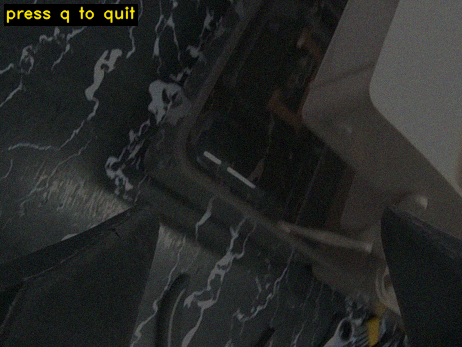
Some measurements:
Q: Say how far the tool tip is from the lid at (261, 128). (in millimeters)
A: Close to 274 millimeters.
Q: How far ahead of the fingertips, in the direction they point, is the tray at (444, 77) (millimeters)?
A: Around 151 millimeters to go.
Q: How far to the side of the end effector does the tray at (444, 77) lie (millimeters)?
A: Should be 130 millimeters right.
